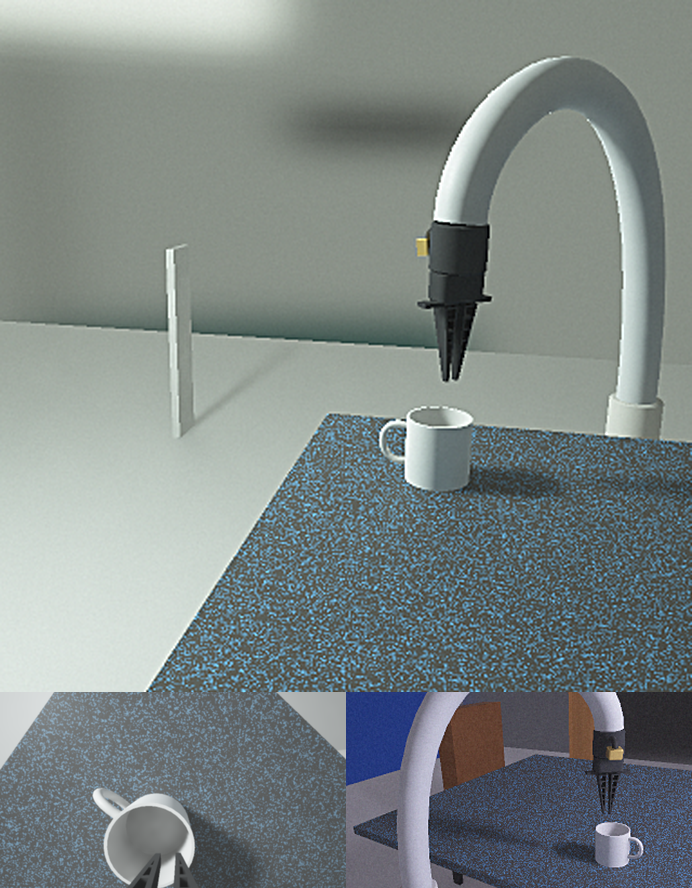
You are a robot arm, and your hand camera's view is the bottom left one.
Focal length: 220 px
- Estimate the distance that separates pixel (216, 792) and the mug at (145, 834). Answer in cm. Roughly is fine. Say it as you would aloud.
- eleven centimetres
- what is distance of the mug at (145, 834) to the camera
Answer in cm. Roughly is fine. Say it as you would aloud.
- twenty-nine centimetres
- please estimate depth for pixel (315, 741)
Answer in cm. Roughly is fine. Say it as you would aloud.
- twenty-eight centimetres
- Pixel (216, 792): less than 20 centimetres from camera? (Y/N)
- N
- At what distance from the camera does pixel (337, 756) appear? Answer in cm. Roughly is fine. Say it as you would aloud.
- twenty-nine centimetres
